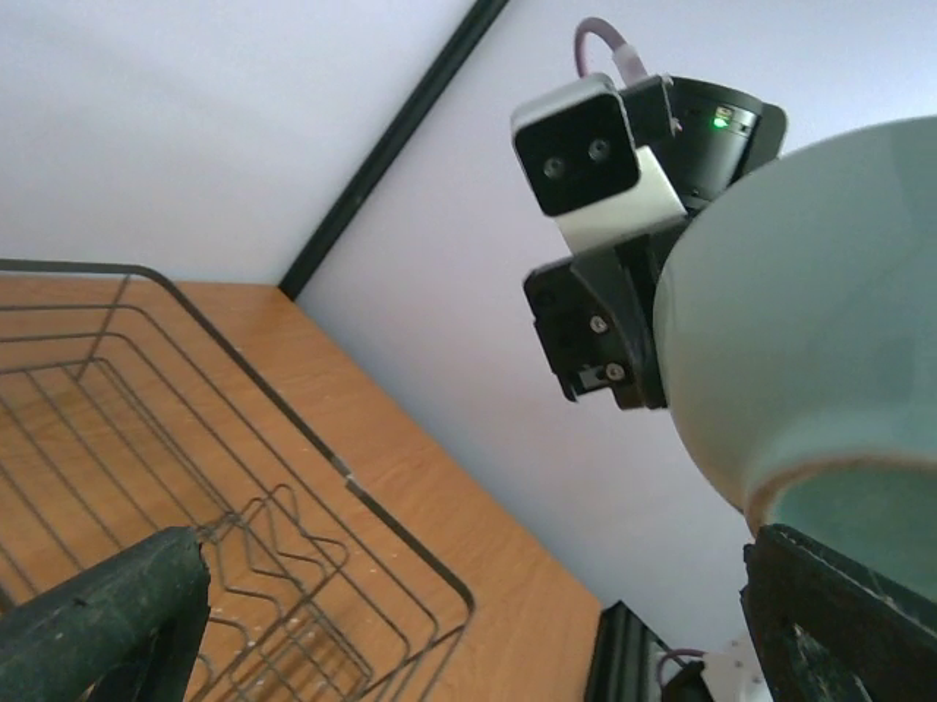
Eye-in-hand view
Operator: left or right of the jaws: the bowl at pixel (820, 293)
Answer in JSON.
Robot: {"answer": "right"}
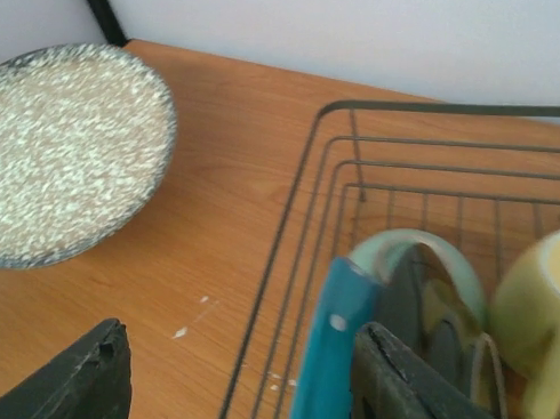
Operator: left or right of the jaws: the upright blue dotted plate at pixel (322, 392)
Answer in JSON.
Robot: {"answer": "right"}
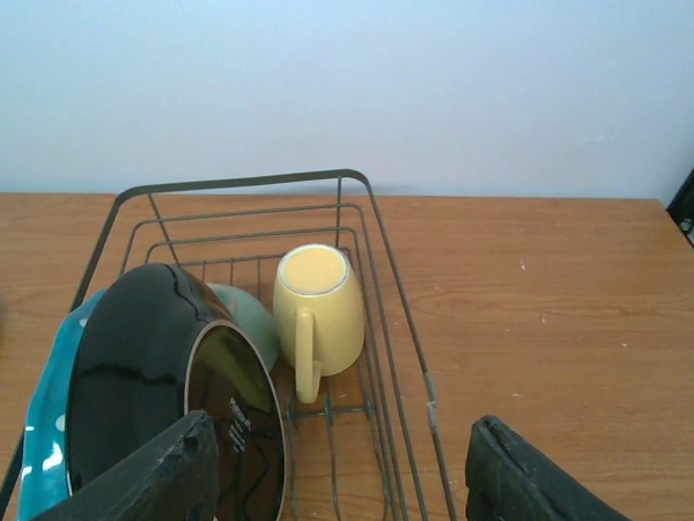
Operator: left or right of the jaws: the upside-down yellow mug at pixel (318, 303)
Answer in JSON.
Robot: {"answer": "left"}
